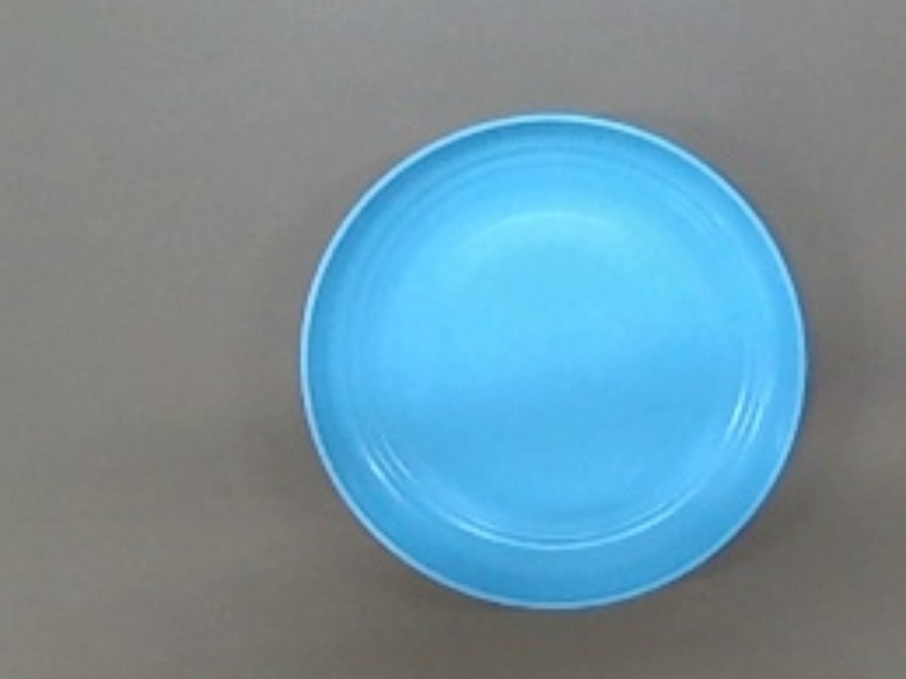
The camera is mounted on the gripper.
> the blue plate at pixel (x=554, y=334), width
(a) 19.6 cm
(b) 41.4 cm
a
> Need depth of the blue plate at pixel (x=554, y=334) from the camera.
(a) 32.1 cm
(b) 11.0 cm
(c) 54.8 cm
(d) 18.8 cm
c
